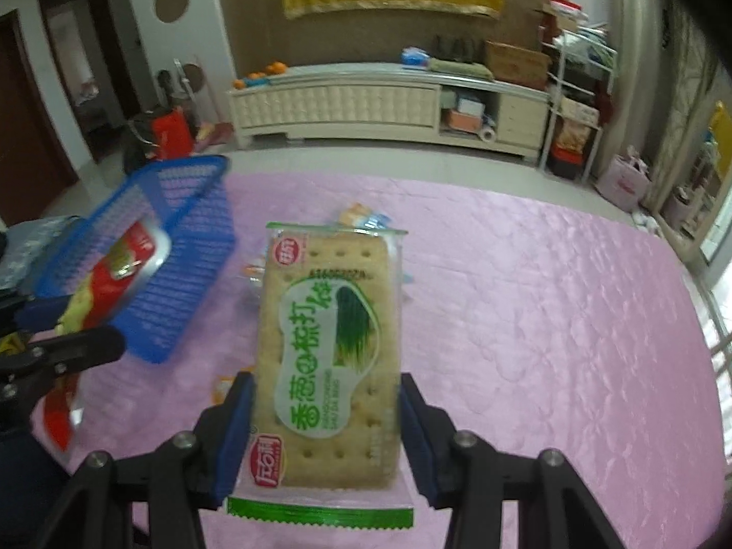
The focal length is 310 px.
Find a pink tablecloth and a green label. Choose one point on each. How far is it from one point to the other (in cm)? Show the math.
Pink tablecloth: pixel (552, 309), depth: about 30.0 cm
Green label: pixel (330, 354), depth: about 11.2 cm
Difference across the image: about 26.7 cm
Depth difference = 30.0 - 11.2 = 18.8 cm
Straight-line distance = sqrt(difference across the image^2 + depth difference^2) = sqrt(26.7^2 + 18.8^2) = 32.7 cm
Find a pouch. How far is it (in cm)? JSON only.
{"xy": [117, 272], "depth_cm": 11.3}
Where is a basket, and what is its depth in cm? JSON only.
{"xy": [184, 242], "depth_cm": 28.6}
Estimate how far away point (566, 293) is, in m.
0.310
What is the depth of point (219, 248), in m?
0.363
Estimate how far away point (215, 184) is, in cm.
30.7
